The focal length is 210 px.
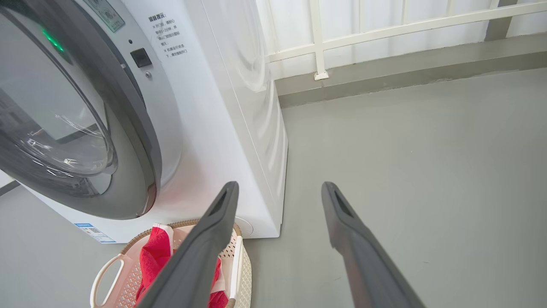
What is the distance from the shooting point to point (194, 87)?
0.303 m

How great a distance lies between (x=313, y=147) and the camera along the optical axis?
0.874m

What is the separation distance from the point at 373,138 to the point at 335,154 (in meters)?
0.168

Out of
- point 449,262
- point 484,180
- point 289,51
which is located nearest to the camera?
point 449,262

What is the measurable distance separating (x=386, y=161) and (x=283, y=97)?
67.3 cm

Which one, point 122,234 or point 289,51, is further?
point 289,51

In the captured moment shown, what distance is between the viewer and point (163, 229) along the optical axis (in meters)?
0.498

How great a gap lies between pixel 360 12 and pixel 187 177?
1.177m

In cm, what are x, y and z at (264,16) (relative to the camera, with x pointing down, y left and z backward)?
(-81.9, 4.8, -109.2)

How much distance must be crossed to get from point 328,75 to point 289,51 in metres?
0.265

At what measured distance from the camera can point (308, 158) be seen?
0.828 metres

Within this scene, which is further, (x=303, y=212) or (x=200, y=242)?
(x=303, y=212)

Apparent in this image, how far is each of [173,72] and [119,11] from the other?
9.9 centimetres

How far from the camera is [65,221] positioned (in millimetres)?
887

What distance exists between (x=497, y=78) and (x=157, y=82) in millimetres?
1437

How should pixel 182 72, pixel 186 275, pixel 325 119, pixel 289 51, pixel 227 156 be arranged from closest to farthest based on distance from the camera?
pixel 186 275 < pixel 182 72 < pixel 227 156 < pixel 325 119 < pixel 289 51

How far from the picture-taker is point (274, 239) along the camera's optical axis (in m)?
0.591

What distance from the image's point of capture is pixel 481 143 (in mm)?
672

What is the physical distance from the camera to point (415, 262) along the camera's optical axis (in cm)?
46.1

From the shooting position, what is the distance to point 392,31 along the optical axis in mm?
1049

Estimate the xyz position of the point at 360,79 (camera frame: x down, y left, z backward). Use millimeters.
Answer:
(-474, -449, -1075)

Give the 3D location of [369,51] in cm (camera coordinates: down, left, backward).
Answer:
(-71.7, -57.5, -124.0)

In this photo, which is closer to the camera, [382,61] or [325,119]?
[325,119]
